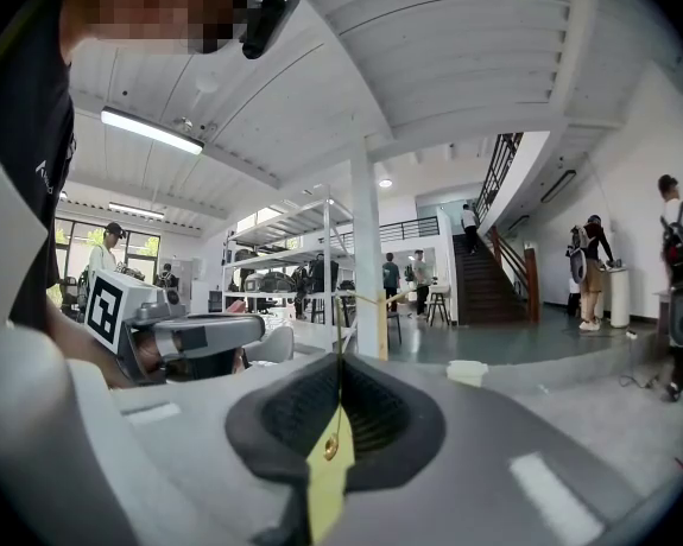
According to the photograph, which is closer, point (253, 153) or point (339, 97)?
point (339, 97)

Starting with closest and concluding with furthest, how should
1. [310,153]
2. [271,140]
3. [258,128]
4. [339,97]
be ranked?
[339,97]
[258,128]
[271,140]
[310,153]

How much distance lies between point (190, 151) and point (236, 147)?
2.386 feet

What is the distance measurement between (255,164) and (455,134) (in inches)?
113.07

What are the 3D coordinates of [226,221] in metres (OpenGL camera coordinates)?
(-2.912, 1.282, -3.965)

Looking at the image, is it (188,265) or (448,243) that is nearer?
(448,243)

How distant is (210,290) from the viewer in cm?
507.5

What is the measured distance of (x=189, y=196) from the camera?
117.13 inches

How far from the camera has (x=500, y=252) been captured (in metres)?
4.160

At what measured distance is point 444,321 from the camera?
11.915 ft

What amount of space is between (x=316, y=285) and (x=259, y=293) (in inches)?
34.63

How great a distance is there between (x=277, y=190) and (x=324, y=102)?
5.694ft

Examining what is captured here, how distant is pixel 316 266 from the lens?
1.593m

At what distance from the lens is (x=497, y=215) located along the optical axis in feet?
12.629

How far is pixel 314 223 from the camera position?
88.65 inches

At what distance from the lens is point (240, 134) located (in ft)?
5.851

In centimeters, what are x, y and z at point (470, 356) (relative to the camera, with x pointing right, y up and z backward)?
(145.3, -96.0, -167.1)
